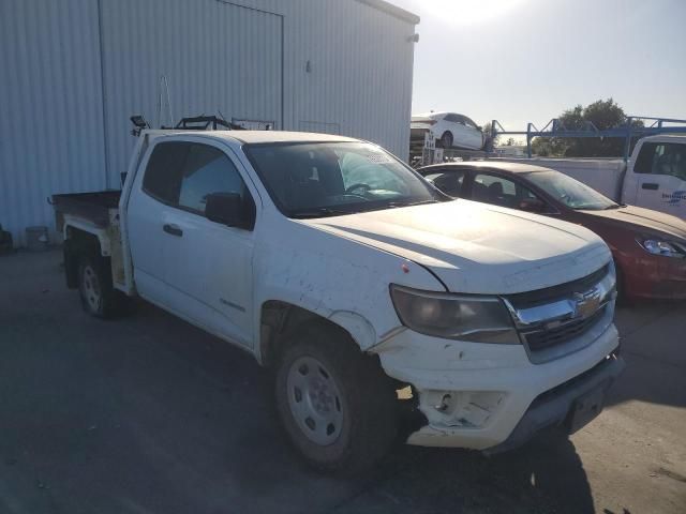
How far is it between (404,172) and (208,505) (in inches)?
110

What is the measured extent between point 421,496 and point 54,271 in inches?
267

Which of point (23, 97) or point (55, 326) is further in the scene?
point (23, 97)

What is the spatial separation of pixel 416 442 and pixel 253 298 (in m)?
1.29

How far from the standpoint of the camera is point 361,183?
13.2 feet

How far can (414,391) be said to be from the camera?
263 cm

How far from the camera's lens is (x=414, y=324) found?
100 inches

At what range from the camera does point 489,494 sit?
295 cm

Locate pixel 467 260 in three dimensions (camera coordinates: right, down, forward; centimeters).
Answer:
(59, 2, 264)

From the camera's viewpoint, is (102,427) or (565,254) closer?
(565,254)

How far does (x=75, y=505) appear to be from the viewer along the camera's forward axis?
2.81 meters

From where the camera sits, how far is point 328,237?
9.72 ft

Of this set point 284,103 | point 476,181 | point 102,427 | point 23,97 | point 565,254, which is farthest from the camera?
point 284,103

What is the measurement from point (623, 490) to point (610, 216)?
4.23 m

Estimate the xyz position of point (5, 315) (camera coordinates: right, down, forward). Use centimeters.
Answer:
(-351, 61, 579)

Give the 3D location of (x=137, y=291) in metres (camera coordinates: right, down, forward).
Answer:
(-1.78, 0.30, 4.82)

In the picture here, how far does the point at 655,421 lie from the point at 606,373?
3.78ft

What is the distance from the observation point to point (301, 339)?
2988 mm

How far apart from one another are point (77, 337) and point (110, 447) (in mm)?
2135

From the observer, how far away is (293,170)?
3.76 m

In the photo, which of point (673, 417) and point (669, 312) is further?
point (669, 312)

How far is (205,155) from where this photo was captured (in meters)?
4.10

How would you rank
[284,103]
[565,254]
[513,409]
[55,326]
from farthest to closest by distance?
[284,103], [55,326], [565,254], [513,409]
